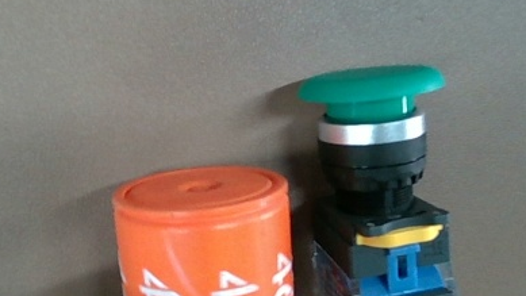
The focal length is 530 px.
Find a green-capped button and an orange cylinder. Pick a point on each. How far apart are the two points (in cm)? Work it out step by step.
Green-capped button: pixel (361, 96), depth ~ 13.6 cm
Orange cylinder: pixel (204, 231), depth ~ 12.2 cm
Offset across the image ~ 5.3 cm
Depth offset = 13.6 - 12.2 = 1.4 cm
Distance = sqrt(offset across the image**2 + depth offset**2) = sqrt(5.3**2 + 1.4**2) = 5.5 cm
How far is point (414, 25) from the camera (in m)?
0.16
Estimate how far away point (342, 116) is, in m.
0.14
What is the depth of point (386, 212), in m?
0.14
